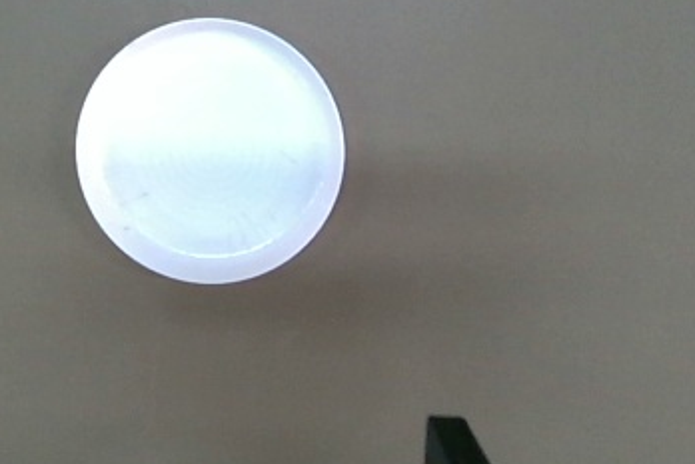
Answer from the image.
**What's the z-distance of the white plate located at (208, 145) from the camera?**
53.9 cm

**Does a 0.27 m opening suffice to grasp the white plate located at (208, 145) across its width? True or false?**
true

